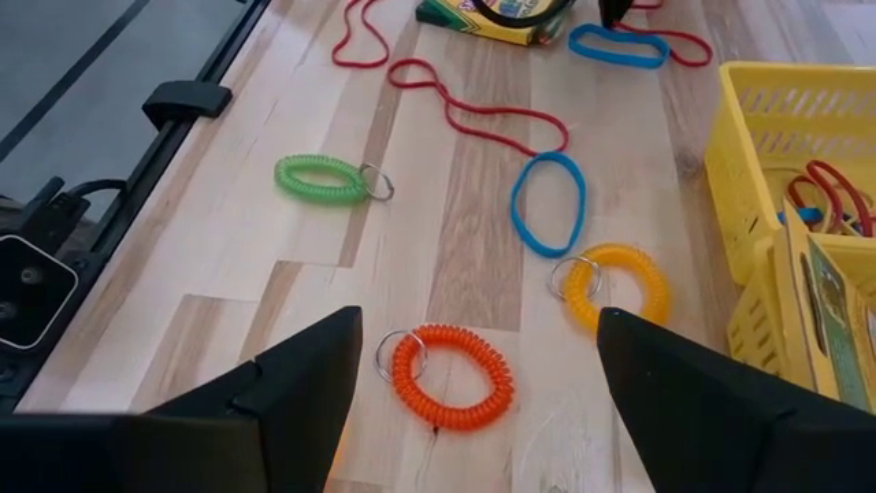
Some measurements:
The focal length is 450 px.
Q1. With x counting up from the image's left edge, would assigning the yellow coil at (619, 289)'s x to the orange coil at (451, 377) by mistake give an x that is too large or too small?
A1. too large

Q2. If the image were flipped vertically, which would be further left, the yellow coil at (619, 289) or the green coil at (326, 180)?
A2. the green coil

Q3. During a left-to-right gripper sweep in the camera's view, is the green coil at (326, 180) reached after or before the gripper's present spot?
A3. before

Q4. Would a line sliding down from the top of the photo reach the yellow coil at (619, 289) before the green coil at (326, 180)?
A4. no

